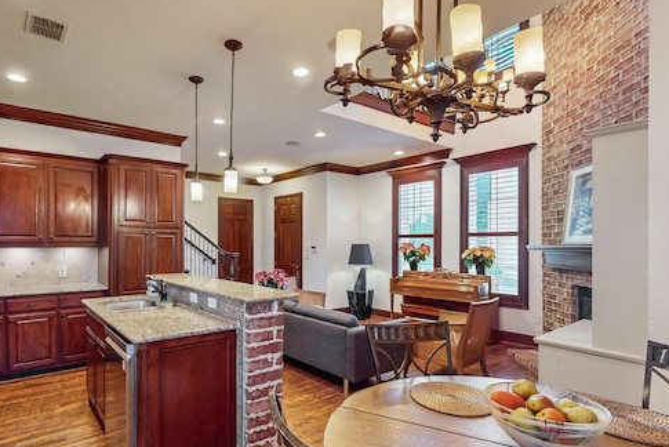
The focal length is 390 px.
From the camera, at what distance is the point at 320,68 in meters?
3.41

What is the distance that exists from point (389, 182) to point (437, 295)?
2485 millimetres

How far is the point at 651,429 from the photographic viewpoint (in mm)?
1404

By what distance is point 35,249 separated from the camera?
13.7ft

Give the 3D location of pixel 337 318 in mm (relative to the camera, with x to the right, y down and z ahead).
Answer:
(15, 914, 3709)

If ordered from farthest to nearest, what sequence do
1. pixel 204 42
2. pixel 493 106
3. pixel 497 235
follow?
1. pixel 497 235
2. pixel 204 42
3. pixel 493 106

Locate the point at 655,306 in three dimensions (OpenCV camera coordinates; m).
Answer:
(1.72, 0.46, 2.24)

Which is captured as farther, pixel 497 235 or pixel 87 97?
pixel 497 235

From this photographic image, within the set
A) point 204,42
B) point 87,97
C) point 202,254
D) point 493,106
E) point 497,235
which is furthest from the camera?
point 202,254

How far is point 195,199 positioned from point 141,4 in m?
1.84

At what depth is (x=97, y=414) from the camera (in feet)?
9.34

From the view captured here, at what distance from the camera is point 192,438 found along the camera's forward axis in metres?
2.14

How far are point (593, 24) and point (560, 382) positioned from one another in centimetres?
359

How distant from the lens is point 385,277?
7289 millimetres

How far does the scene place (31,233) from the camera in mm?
3923

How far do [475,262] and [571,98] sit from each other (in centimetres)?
231

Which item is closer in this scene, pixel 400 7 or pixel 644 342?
pixel 400 7

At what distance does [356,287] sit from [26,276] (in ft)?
16.6

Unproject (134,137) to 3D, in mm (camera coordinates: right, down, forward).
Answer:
(-2568, -1098, 4827)

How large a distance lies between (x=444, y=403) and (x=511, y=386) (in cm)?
25

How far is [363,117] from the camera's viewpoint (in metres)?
4.99

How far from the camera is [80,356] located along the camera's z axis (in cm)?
393
